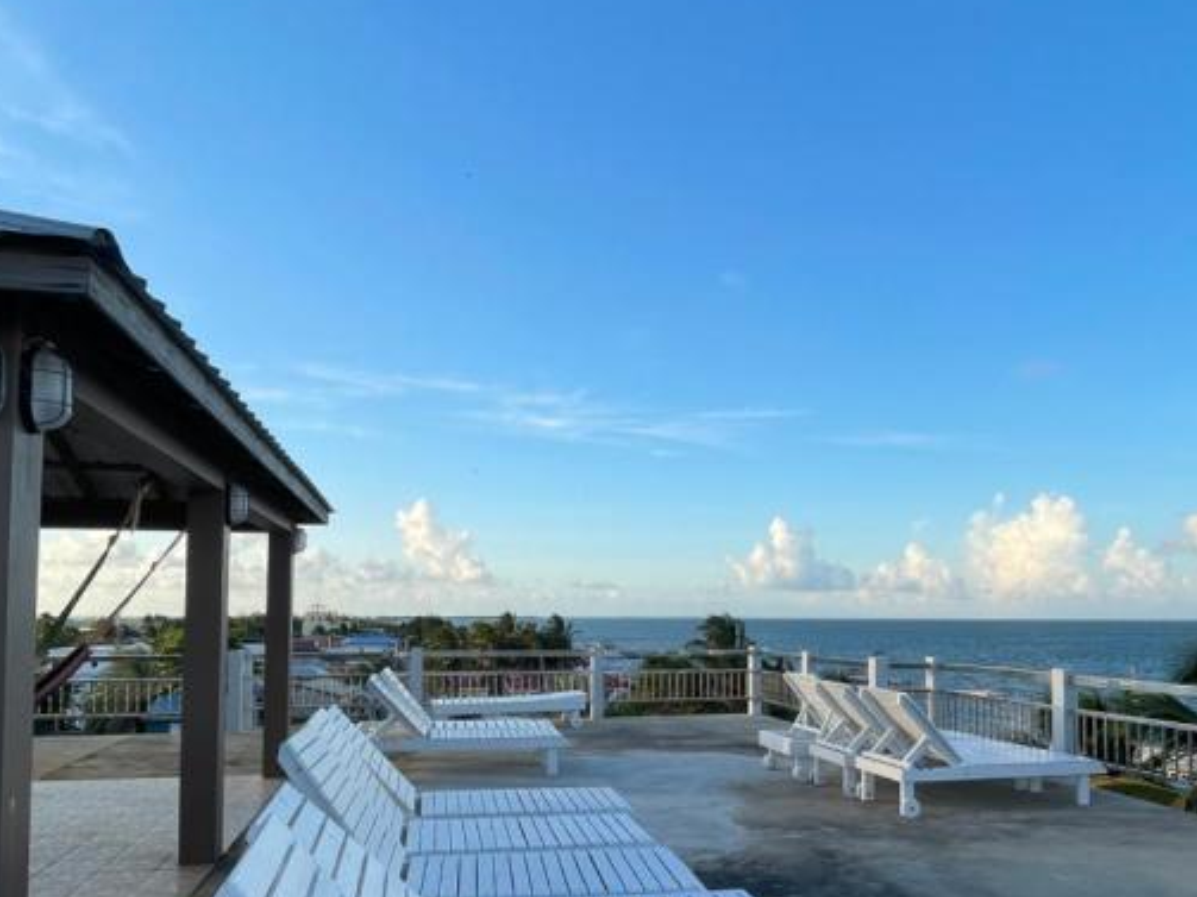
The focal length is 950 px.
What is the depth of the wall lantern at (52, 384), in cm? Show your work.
Opposite edges: (48, 344), (48, 435)
Real span ≈ 27.1 cm
Span in the image = 435 − 344 = 91 px
Depth = focal length × real span / span in the image = 950 × 27.1 / 91 = 282.9 cm
